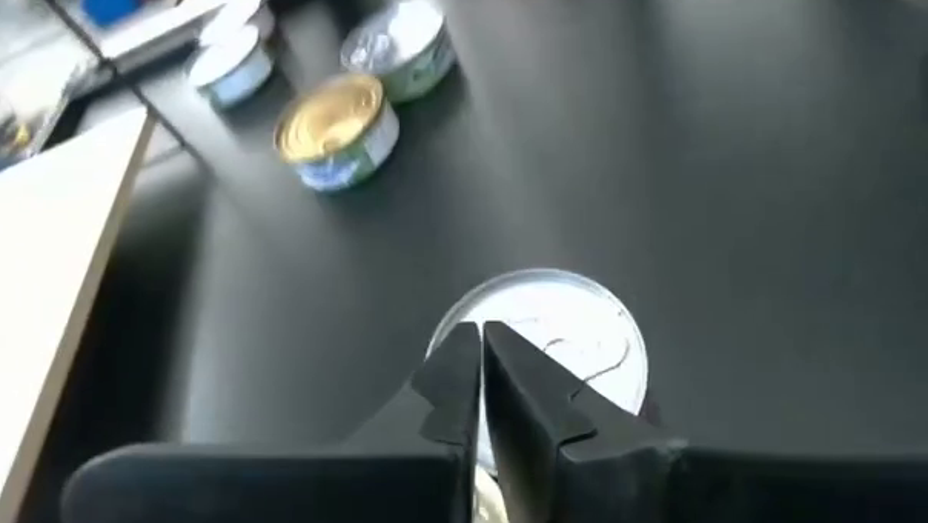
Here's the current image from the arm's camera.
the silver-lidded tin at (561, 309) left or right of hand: right
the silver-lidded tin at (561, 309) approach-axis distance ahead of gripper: 8 centimeters
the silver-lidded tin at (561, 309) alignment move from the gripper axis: right 4 centimeters, down 3 centimeters
